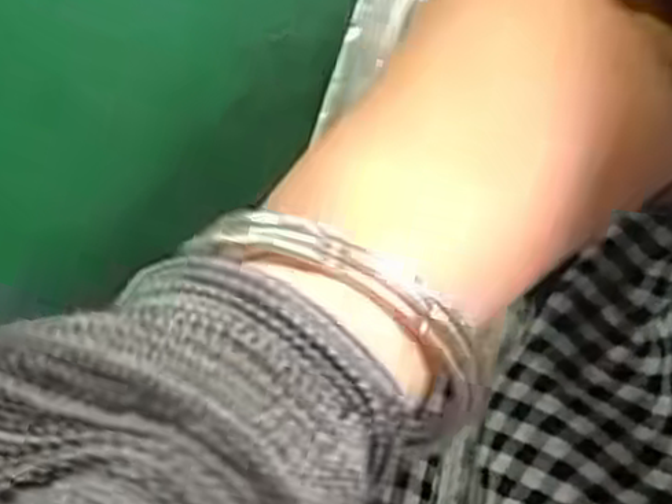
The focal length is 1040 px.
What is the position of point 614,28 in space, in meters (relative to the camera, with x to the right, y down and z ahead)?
(0.056, -0.045, 0.215)

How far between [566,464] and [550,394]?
0.023 meters

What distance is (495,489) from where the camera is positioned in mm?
257

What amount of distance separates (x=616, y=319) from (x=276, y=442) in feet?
0.597

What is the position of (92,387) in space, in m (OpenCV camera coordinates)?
(-0.029, 0.016, 0.121)

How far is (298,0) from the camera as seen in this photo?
337mm

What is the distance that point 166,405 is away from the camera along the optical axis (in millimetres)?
121

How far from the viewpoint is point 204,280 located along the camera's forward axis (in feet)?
0.518

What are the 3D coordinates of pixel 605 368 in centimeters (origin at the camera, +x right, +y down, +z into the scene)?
(7.0, 3.1, 28.0)

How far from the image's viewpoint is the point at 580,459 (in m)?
0.253

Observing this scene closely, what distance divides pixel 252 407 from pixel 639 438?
154mm

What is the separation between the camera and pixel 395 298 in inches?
6.65

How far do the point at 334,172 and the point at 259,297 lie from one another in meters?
0.063

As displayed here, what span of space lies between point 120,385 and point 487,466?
6.34 inches

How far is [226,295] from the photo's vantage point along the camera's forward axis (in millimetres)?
155

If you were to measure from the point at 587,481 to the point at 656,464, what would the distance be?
18mm

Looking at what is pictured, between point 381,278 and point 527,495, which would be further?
point 527,495

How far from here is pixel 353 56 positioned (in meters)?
0.330

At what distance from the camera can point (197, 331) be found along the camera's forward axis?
5.73 inches
